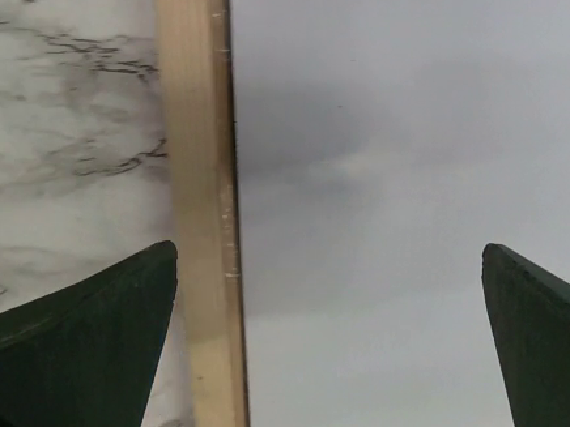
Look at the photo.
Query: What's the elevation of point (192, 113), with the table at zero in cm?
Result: 2.0
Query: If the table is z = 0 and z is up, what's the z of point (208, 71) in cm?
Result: 2.0
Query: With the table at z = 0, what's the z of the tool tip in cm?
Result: 5.1
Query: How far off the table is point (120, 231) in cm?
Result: 0.0
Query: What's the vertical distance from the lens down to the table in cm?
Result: 17.5
